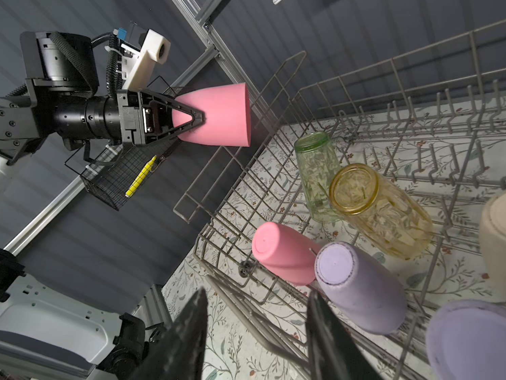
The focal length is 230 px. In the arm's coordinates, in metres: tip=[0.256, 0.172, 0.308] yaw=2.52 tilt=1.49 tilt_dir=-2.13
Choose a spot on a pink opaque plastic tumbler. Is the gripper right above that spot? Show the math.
Pink opaque plastic tumbler: pixel (280, 247)
Going straight down, the gripper lands: below the picture
Offset right in the picture ~ -0.073 m
Offset up in the picture ~ 0.175 m
Picture right, in the arm's axes = (cos(yaw), sin(yaw)) = (cos(2.52), sin(2.52)) = (-0.813, 0.582)
Picture up, in the arm's axes = (-sin(yaw), cos(yaw)) = (-0.582, -0.813)
Move = offset right * picture right + offset up * picture up = -0.073 * (-0.813, 0.582) + 0.175 * (-0.582, -0.813) = (-0.043, -0.185) m
Target = tip + move = (0.256, 0.172) + (-0.043, -0.185) = (0.213, -0.013) m
Distance to move = sqrt((-0.043)**2 + (-0.185)**2) = 0.190 m
Lined up (within 0.02 m)? 0.190 >= 0.02, so no
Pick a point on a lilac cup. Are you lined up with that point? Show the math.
Lilac cup: pixel (357, 283)
Going straight down, the gripper lands: below the picture
Offset right in the picture ~ 0.015 m
Offset up in the picture ~ 0.084 m
Picture right, in the arm's axes = (cos(yaw), sin(yaw)) = (cos(2.52), sin(2.52)) = (-0.813, 0.582)
Picture up, in the arm's axes = (-sin(yaw), cos(yaw)) = (-0.582, -0.813)
Move = offset right * picture right + offset up * picture up = 0.015 * (-0.813, 0.582) + 0.084 * (-0.582, -0.813) = (-0.061, -0.060) m
Target = tip + move = (0.256, 0.172) + (-0.061, -0.060) = (0.195, 0.112) m
Distance to move = sqrt((-0.061)**2 + (-0.060)**2) = 0.086 m
Lined up (within 0.02 m)? 0.086 >= 0.02, so no
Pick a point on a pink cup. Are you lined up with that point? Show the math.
Pink cup: pixel (224, 102)
Going straight down, the gripper lands: below the picture
Offset right in the picture ~ -0.028 m
Offset up in the picture ~ 0.244 m
Picture right, in the arm's axes = (cos(yaw), sin(yaw)) = (cos(2.52), sin(2.52)) = (-0.813, 0.582)
Picture up, in the arm's axes = (-sin(yaw), cos(yaw)) = (-0.582, -0.813)
Move = offset right * picture right + offset up * picture up = -0.028 * (-0.813, 0.582) + 0.244 * (-0.582, -0.813) = (-0.119, -0.215) m
Target = tip + move = (0.256, 0.172) + (-0.119, -0.215) = (0.137, -0.043) m
Distance to move = sqrt((-0.119)**2 + (-0.215)**2) = 0.246 m
Lined up (within 0.02 m)? 0.246 >= 0.02, so no
